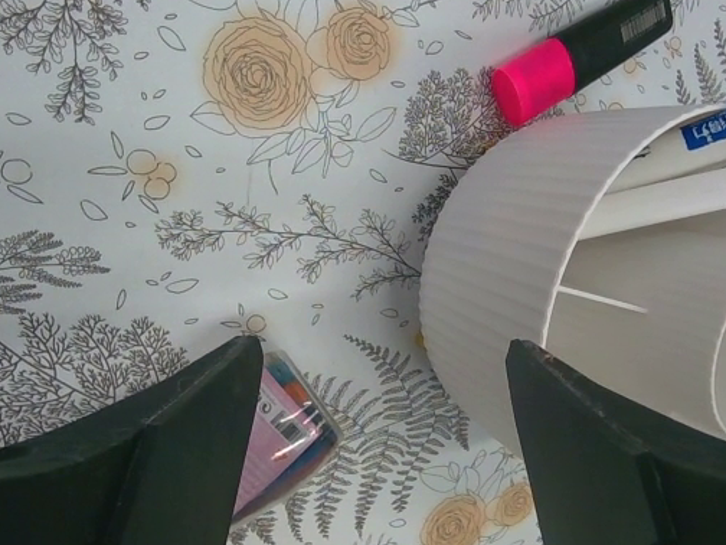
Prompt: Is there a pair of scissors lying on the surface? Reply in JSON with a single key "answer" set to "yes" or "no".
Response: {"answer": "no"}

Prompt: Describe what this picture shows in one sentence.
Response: Two dark gripper fingers reach over a white surface printed with flowers and leaves, where a ribbed white container, a pink-and-black marker and a small clear pack with a pink label are lying.

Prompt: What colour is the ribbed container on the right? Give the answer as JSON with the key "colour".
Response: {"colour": "white"}

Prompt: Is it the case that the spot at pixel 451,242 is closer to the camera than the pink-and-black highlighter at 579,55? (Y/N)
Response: Y

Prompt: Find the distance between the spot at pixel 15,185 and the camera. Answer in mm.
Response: 181 mm

